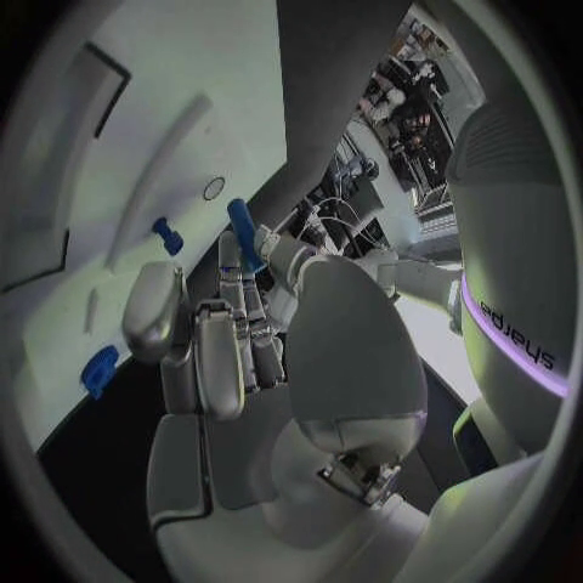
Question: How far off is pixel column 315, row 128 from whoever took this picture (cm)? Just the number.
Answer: 17.9

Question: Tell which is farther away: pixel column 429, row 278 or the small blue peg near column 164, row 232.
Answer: pixel column 429, row 278

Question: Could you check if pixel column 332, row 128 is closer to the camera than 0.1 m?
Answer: no

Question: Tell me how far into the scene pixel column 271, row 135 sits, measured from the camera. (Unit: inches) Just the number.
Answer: 5.1

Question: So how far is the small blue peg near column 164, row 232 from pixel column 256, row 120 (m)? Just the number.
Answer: 0.096

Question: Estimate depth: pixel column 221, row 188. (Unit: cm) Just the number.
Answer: 13.4

